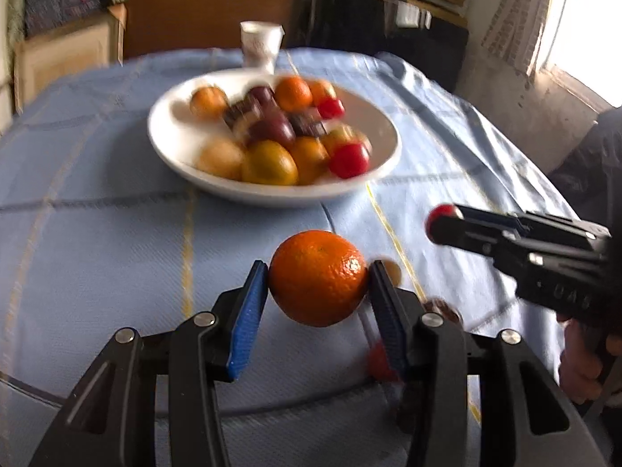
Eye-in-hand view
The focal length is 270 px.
If a robot cleared objects in order of distance from the camera, farthest first, would the white paper cup at (260, 38) be cleared before the tan round fruit at (221, 156)?
a) no b) yes

b

Suppose the red tomato at (349, 161) is centered in the frame; which way should the camera turn to center the tan round fruit at (221, 156) instead, left or right?
a) left b) right

a

Which statement about distance from the camera is true: the white paper cup at (260, 38) is nearer or the red tomato at (349, 161) is nearer?
a) the white paper cup is nearer b) the red tomato is nearer

b

If this photo were flipped upside down, would the white paper cup at (260, 38) appear below the red tomato at (349, 161)?
a) no b) yes

b

